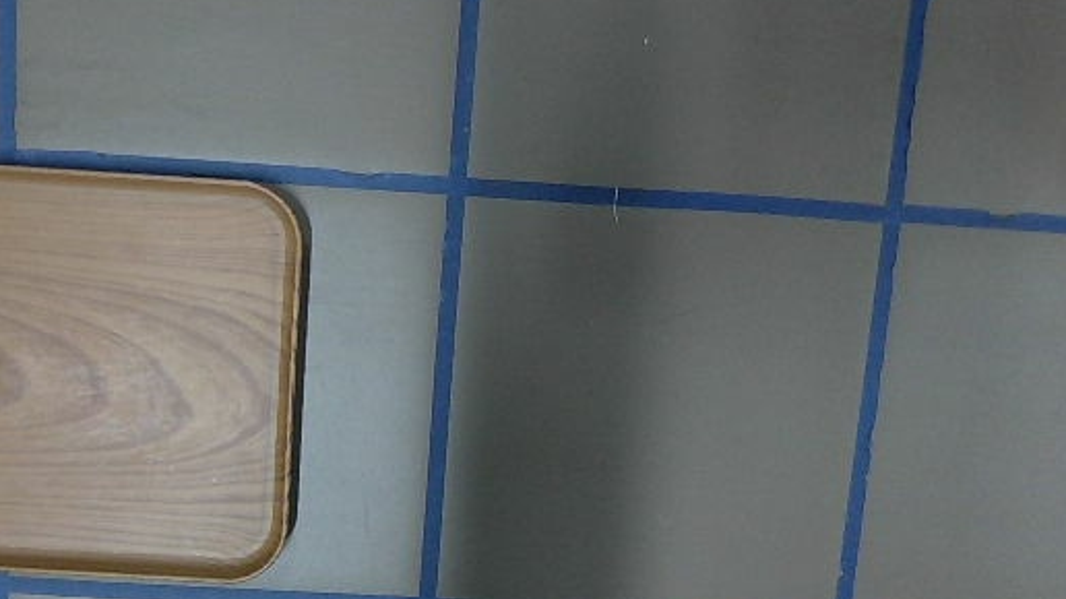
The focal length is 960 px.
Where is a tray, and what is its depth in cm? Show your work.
Pixel: (36, 366)
Endpoints: (16, 567), (39, 169)
Apparent size = √((39 - 16)² + (567 - 169)²) = 399 px
Real size ≈ 22.3 cm
Distance = focal length × real size / apparent size = 960 × 22.3 / 399 = 53.7 cm
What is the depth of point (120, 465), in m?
0.53
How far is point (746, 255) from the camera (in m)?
0.53
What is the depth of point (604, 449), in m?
0.54
